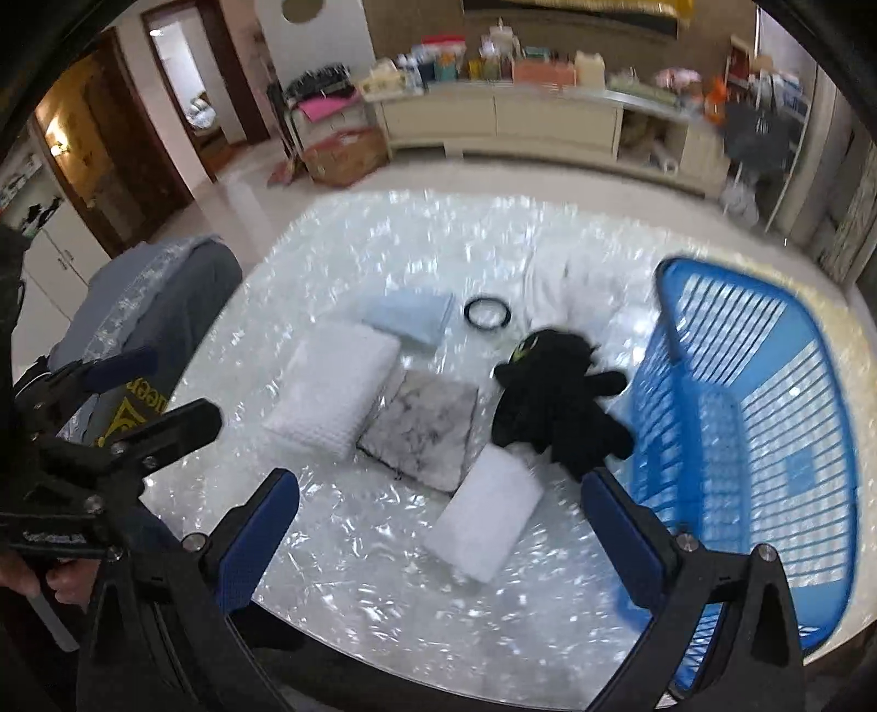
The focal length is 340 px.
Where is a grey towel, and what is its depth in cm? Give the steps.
Location: (418, 436)
Opposite edges: (404, 474), (443, 377)
Apparent span = √((443 − 404)² + (474 − 377)²) = 105 px
Physical span ≈ 7.4 cm
Distance = focal length × physical span ÷ apparent span = 340 × 7.4 ÷ 105 = 24.0 cm
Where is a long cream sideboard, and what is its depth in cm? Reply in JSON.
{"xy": [574, 124], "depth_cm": 104.6}
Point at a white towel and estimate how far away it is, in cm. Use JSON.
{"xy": [336, 374], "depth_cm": 25.7}
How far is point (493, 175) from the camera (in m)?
1.227
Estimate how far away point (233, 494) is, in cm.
21.1
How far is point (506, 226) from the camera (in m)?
0.330
